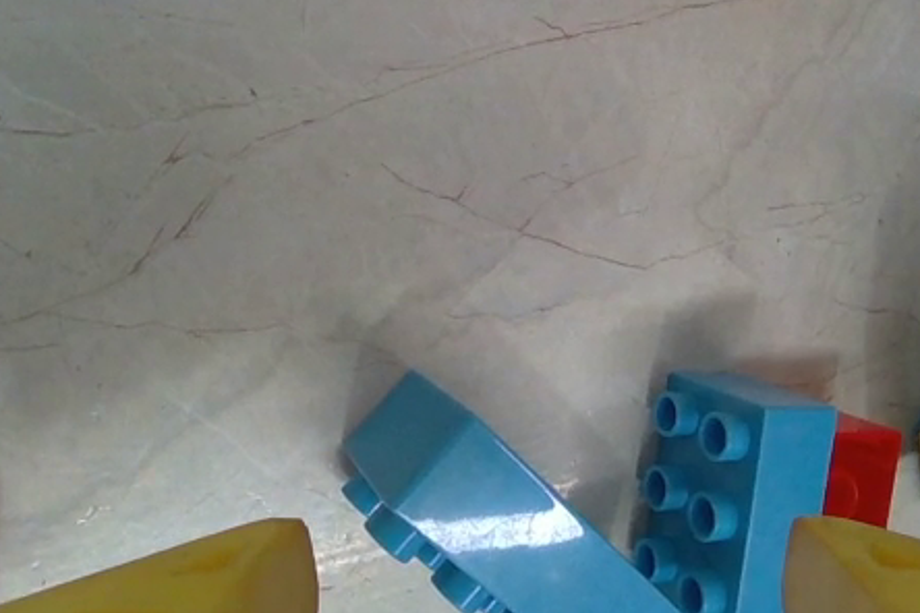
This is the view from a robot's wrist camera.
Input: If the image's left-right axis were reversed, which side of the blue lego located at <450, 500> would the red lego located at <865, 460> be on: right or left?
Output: left
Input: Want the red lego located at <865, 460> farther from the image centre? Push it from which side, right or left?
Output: left
